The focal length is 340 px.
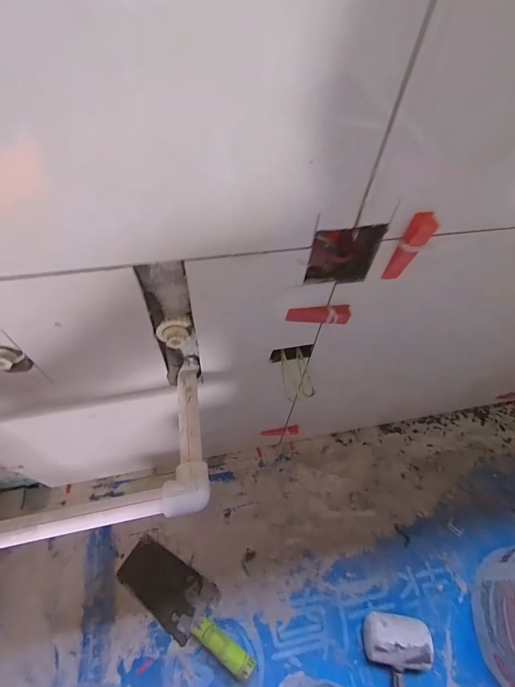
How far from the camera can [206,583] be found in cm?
64.4

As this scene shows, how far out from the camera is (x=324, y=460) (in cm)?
78.9

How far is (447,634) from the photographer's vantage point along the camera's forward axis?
0.62 m

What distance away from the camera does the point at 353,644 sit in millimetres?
608

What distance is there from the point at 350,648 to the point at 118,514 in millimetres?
530

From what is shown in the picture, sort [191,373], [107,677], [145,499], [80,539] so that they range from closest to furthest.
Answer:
[145,499] < [191,373] < [107,677] < [80,539]

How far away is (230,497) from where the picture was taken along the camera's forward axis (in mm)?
729

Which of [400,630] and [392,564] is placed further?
[392,564]

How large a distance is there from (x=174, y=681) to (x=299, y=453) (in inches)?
17.47

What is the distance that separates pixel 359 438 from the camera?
824mm

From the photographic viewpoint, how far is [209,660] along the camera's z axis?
583 millimetres

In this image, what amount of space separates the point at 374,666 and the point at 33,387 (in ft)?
2.34

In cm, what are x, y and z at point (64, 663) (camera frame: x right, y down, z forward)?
(-32.0, 53.1, 57.1)

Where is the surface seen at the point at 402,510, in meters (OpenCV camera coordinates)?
(0.308, 0.356, 0.733)

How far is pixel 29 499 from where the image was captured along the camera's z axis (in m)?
0.71

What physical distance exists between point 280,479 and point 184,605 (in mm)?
286

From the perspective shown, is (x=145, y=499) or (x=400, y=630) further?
(x=400, y=630)

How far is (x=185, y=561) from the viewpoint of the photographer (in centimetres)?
65.9

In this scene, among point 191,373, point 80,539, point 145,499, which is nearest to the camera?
point 145,499

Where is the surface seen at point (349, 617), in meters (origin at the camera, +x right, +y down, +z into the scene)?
(0.167, 0.501, 0.628)

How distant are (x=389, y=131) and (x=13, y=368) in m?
0.41

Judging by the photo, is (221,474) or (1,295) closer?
(1,295)

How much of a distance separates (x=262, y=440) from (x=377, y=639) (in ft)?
1.30
